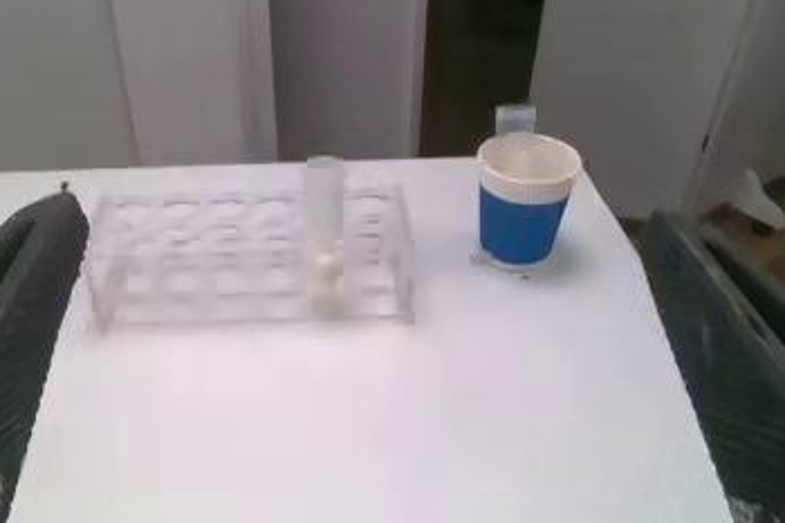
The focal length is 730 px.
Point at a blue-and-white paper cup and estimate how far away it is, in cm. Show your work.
Pixel: (528, 162)
Edge pixels: (529, 133), (529, 263)
Span in the image = 263 - 133 = 130 px
Actual span ~ 10.2 cm
Distance from the camera = focal length * actual span / span in the image = 730 * 10.2 / 130 = 57.3 cm
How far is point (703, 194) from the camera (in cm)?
168.8
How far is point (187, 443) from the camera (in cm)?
46.0
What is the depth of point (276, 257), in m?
0.564
